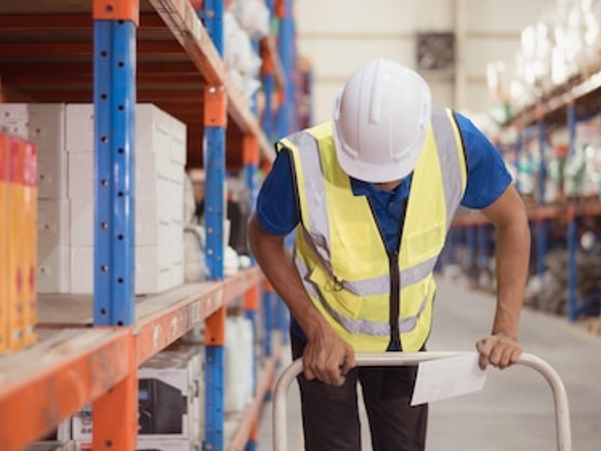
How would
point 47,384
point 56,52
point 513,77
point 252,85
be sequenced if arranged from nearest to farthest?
point 47,384 → point 56,52 → point 252,85 → point 513,77

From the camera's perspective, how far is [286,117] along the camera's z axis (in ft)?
36.8

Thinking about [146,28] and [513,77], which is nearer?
[146,28]

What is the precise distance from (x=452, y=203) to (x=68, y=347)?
155 centimetres

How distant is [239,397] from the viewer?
553 centimetres

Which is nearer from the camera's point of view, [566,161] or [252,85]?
[252,85]

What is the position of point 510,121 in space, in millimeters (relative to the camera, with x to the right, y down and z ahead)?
(3485, -1729, 17427)

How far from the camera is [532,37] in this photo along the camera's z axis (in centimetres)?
1519

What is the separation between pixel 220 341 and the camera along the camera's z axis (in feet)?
14.4

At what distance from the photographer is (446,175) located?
2.95 meters

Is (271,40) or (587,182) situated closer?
(271,40)

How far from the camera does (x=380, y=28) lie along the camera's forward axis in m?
25.5

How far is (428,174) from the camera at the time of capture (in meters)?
2.92

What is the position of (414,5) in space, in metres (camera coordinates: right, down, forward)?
(2.76, -5.34, 25.52)

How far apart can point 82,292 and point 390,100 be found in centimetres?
95

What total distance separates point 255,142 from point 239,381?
4.82ft

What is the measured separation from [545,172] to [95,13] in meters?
14.6

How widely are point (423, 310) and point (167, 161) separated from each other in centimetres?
92

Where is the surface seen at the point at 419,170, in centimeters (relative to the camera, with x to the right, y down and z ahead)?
(33, -15, 291)

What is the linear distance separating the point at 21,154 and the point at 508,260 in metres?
1.67

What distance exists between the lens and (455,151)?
9.59 ft

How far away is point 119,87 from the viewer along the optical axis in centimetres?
208

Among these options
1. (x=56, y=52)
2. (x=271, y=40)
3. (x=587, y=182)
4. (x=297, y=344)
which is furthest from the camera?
(x=587, y=182)
